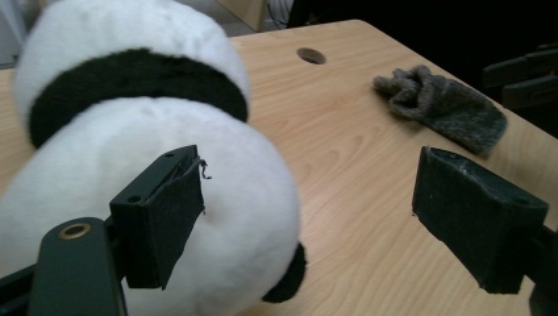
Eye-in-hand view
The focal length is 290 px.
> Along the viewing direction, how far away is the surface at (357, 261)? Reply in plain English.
The distance between the lens and the surface at (357, 261) is 0.228 metres.
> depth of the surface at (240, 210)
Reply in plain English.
From the lens, the surface at (240, 210) is about 0.129 metres away.
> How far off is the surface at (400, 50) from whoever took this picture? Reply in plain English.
The distance between the lens and the surface at (400, 50) is 0.555 metres.
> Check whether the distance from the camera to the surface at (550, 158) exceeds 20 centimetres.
Yep
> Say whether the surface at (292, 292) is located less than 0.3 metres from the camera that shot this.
Yep
